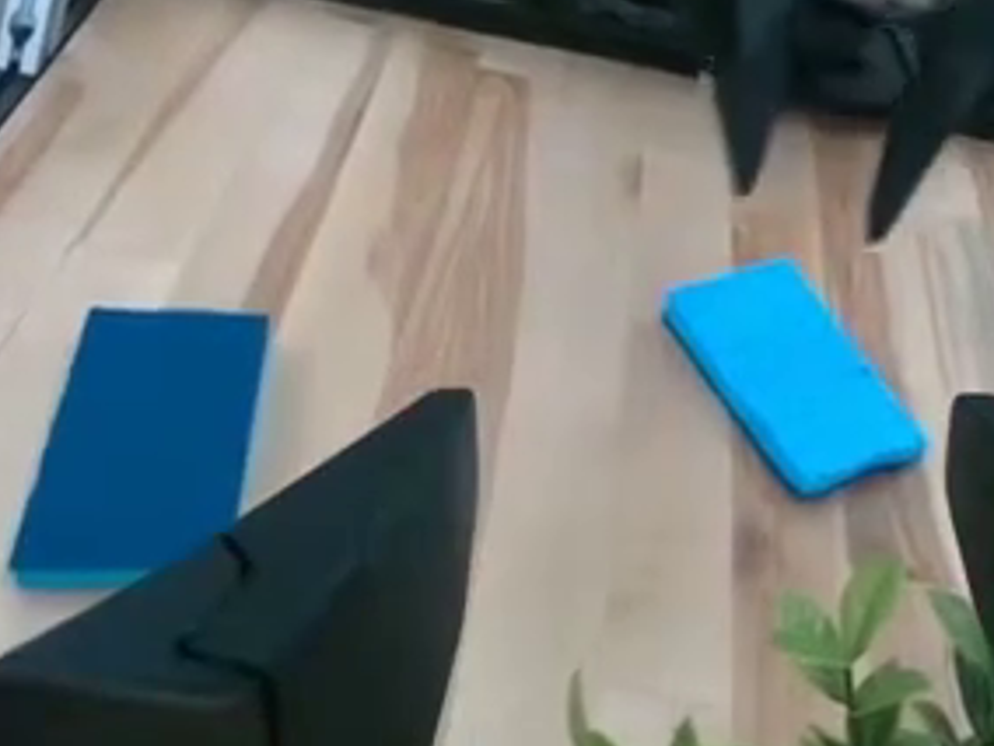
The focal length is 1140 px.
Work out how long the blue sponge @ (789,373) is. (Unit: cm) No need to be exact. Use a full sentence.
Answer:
The overall length of the blue sponge @ (789,373) works out to 10 cm.
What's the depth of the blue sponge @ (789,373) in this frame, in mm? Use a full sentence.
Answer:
The estimated depth of the blue sponge @ (789,373) from the camera is 457 mm.
